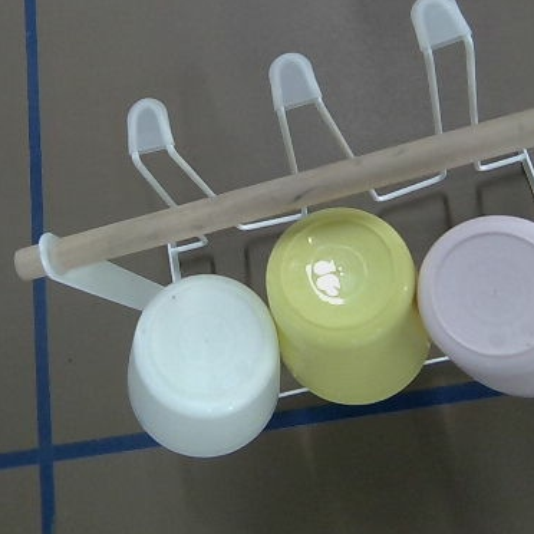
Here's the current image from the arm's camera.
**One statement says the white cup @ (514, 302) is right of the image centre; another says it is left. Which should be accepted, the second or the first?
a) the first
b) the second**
a)

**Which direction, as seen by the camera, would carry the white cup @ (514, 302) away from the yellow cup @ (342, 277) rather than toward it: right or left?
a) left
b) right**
b)

